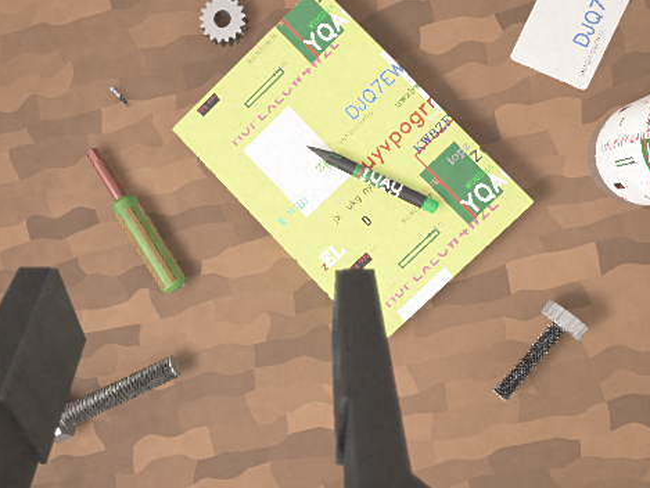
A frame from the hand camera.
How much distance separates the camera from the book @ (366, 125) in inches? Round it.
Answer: 15 inches
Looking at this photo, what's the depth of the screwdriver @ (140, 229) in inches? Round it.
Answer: 16 inches
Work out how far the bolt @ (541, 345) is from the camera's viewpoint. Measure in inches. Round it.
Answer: 16 inches
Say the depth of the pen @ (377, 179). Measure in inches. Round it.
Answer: 15 inches
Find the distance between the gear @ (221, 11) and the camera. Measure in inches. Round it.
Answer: 16 inches
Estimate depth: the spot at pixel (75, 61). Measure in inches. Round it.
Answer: 17 inches
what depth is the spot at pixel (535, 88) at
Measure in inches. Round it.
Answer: 16 inches
